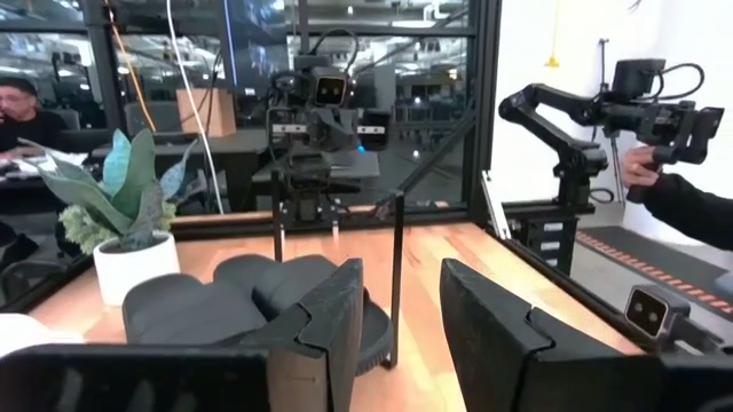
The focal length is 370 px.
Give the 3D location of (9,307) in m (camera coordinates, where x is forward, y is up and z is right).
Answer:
(0.467, -0.124, -0.457)

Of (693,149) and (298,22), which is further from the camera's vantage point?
(298,22)

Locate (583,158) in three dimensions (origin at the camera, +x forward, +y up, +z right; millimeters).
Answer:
(791, 110, 458)

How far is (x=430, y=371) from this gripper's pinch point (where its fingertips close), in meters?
0.298

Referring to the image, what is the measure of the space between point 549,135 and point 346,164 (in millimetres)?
553

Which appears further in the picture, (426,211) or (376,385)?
(426,211)

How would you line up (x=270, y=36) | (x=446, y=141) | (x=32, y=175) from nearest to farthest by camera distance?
(x=446, y=141)
(x=270, y=36)
(x=32, y=175)

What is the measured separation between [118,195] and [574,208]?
33.66 inches

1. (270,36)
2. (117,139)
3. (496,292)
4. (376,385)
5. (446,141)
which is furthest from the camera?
(270,36)

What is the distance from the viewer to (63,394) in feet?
0.116

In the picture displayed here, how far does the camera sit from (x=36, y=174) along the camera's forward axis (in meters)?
1.782

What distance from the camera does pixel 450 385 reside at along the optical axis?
13.70 inches

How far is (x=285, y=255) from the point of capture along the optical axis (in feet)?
2.153

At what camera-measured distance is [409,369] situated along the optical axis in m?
0.370

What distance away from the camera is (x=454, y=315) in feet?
0.298

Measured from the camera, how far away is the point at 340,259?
2.078 feet

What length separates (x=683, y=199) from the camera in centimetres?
50.7

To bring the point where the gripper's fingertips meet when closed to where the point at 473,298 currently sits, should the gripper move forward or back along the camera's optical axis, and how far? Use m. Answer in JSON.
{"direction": "back", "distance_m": 0.031}

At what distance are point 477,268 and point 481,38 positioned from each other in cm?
44.1

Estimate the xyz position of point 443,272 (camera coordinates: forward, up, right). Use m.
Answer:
(0.100, -0.017, 0.020)

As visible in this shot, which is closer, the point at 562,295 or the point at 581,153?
the point at 562,295

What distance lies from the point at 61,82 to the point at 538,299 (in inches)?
124.25

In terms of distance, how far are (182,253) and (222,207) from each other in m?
0.403

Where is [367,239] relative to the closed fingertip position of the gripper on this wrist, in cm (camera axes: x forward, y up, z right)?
(61.4, -3.9, -1.6)

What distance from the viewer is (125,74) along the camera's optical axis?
106.4cm

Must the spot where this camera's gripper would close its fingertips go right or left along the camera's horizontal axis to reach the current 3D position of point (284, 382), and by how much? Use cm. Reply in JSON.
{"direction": "left", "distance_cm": 1.9}

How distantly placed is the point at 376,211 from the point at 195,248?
36.0 cm
